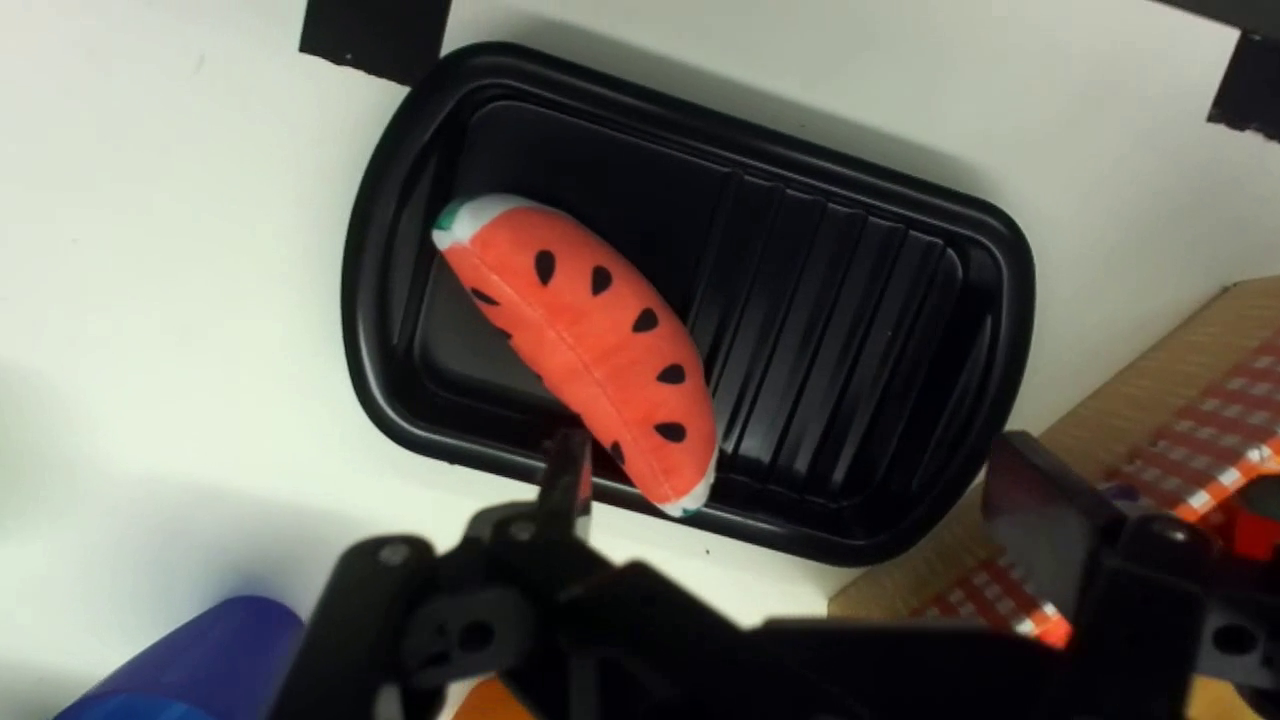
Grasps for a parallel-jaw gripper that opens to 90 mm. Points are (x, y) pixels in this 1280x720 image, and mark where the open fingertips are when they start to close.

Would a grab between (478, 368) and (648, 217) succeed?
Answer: Yes

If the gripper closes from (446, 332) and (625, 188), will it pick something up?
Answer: Yes

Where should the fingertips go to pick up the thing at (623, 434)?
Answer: [[529, 399], [674, 264]]

